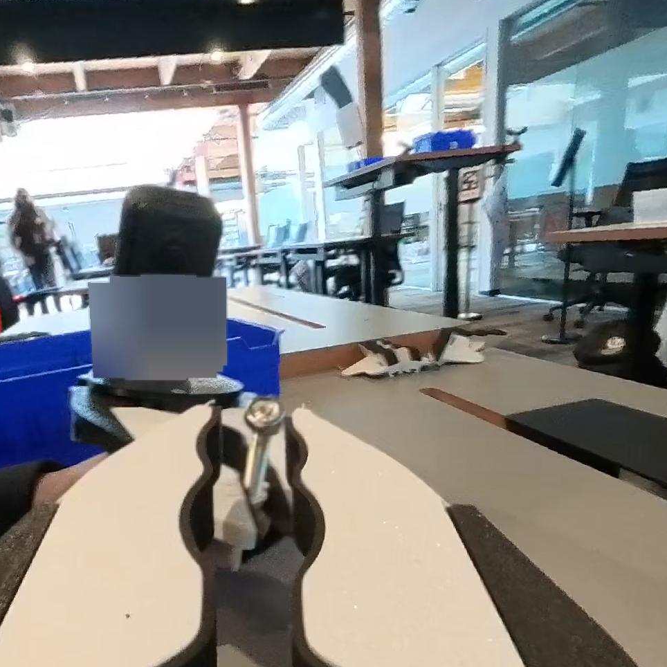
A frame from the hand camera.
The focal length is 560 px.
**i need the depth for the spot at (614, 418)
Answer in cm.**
Around 49 cm

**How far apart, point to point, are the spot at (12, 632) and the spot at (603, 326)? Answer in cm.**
Around 289 cm

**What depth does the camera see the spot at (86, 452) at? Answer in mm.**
Around 360 mm

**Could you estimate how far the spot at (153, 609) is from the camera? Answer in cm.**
Around 7 cm

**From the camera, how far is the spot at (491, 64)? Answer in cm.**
Around 589 cm

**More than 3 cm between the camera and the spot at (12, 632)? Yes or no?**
Yes

